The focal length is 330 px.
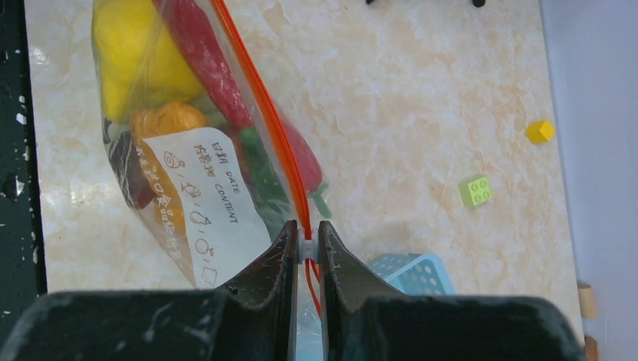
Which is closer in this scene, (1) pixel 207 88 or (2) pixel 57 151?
(1) pixel 207 88

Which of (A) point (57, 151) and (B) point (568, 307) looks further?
(B) point (568, 307)

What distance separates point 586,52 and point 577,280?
381 mm

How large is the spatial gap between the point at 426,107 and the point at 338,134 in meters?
0.140

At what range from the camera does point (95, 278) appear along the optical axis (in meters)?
0.307

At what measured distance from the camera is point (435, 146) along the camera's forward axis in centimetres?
45.1

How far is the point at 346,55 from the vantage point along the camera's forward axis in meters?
0.414

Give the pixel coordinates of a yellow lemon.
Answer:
(128, 60)

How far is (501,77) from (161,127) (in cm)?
51.5

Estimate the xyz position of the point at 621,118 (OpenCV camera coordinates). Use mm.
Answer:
(451, -96, 480)

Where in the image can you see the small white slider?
(306, 248)

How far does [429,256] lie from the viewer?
0.334m

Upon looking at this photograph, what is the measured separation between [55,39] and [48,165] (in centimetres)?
12.2

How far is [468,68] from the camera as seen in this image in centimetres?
48.1

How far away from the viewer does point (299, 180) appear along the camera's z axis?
0.146 m

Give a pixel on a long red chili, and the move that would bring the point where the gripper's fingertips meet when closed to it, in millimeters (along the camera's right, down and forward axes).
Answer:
[203, 68], offset (-51, -75, 5)

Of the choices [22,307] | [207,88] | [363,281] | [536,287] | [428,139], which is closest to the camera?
[363,281]

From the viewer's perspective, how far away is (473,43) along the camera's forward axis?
48.9 centimetres

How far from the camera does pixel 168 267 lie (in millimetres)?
329

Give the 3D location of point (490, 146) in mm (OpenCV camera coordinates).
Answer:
(257, -55, 485)
